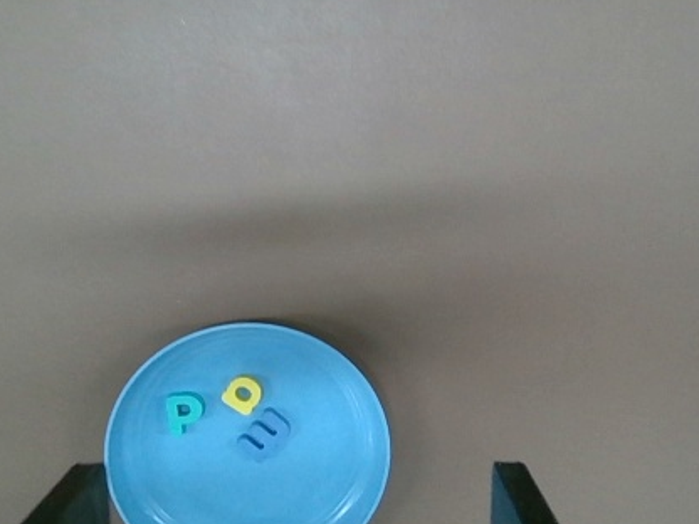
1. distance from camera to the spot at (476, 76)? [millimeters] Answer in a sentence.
The depth is 436 millimetres.
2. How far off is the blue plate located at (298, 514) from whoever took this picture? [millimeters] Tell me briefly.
490 millimetres.
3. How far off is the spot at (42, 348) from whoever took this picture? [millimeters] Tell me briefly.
454 millimetres or so.
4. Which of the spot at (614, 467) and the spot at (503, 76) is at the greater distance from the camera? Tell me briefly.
Probably the spot at (614, 467).
